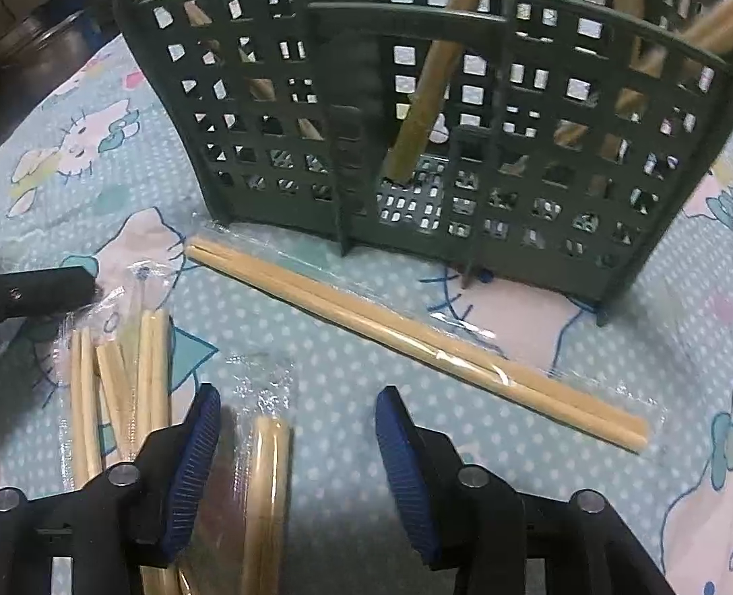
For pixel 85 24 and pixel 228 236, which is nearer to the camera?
pixel 228 236

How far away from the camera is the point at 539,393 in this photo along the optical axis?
12.3 centimetres

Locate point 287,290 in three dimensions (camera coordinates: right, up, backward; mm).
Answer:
(-28, 3, -147)

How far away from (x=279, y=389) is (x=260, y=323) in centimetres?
2.7

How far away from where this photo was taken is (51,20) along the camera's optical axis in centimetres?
56.8

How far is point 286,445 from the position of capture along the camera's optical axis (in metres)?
0.121

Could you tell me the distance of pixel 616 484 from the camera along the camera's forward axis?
0.354ft

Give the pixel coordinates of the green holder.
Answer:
(437,122)

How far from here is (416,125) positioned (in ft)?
0.505

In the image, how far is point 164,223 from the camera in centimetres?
17.6

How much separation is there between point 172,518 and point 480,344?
0.108m

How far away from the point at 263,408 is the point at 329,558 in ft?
0.174

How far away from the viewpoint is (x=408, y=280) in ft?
0.502

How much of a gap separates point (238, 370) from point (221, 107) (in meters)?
0.090

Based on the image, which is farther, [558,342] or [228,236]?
[228,236]

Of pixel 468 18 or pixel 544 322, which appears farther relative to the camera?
pixel 544 322

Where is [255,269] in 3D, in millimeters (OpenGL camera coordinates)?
(-42, 11, -153)

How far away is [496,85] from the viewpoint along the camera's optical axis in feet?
0.290
